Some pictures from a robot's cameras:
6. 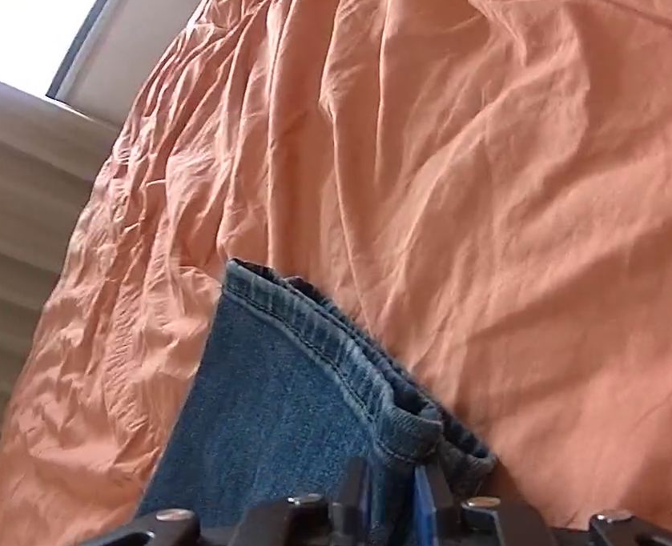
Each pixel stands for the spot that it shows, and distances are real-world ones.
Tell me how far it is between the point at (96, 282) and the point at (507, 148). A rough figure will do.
64 cm
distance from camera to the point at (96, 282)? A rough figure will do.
74 cm
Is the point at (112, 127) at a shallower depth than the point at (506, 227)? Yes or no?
no
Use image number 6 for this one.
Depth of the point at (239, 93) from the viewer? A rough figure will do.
51 cm
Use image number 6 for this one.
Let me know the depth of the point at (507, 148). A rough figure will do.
22 cm
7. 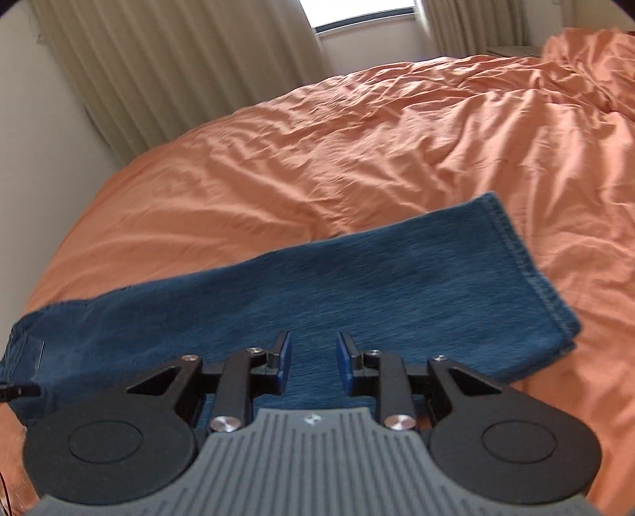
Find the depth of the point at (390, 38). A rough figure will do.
123 cm
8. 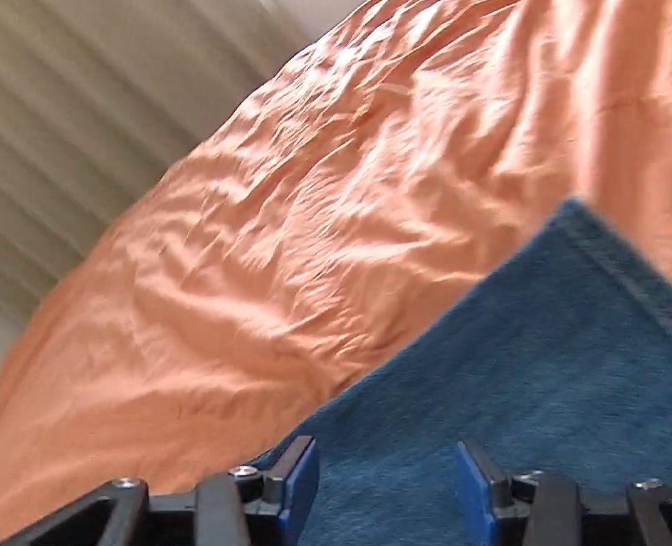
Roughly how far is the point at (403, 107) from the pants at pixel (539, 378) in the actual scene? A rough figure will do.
36 cm
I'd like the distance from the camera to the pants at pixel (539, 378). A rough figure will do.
23 cm
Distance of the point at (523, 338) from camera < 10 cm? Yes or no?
no
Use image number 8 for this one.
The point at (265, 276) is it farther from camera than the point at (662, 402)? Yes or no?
yes
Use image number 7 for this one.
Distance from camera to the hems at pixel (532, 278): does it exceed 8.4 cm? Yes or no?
yes
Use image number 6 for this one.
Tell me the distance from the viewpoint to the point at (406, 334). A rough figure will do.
23 cm
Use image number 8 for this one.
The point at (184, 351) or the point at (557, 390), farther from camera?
the point at (184, 351)
